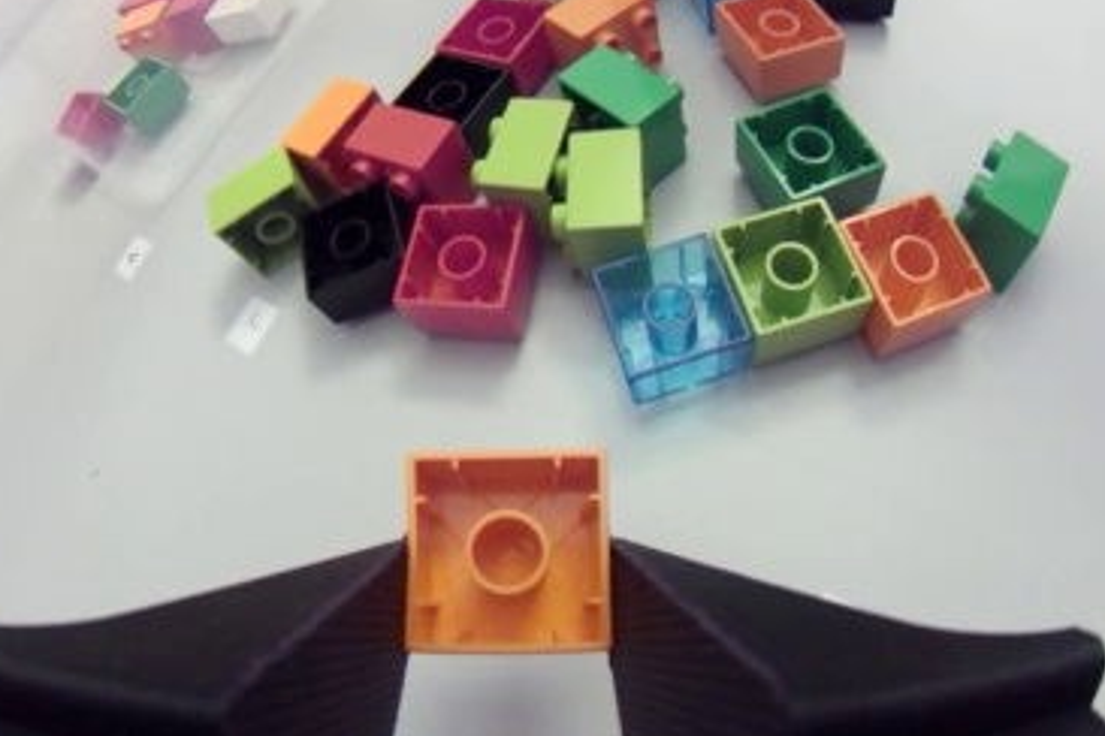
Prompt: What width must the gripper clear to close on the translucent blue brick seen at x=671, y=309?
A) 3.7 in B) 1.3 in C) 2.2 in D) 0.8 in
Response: B)

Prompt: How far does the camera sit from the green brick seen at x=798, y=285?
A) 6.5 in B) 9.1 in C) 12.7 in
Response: A)

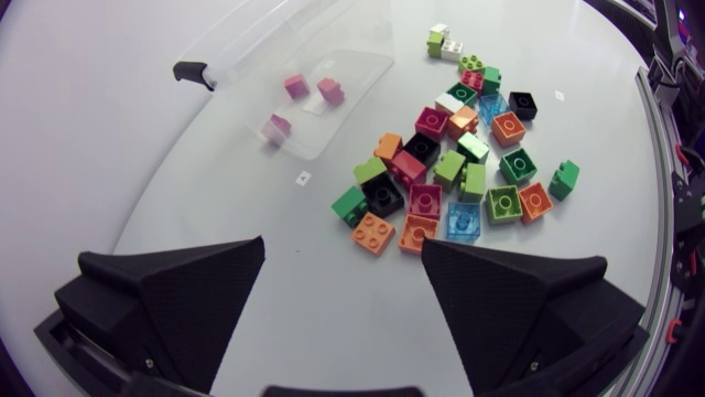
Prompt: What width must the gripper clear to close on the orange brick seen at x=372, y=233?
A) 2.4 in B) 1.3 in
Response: B)

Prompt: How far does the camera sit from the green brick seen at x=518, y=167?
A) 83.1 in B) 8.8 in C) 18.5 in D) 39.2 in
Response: B)

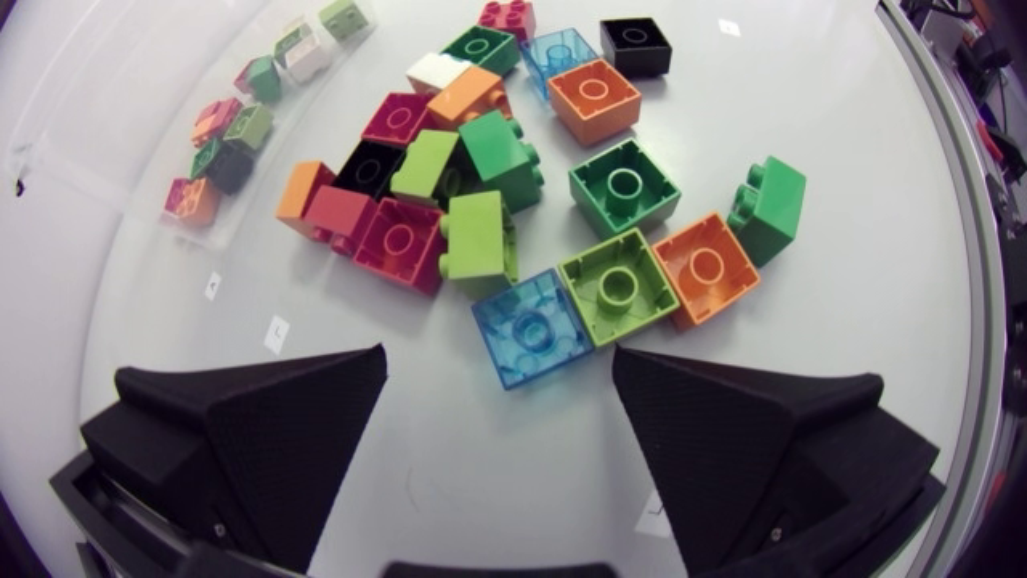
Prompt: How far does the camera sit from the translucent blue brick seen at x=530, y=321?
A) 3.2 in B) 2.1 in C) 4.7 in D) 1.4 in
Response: C)

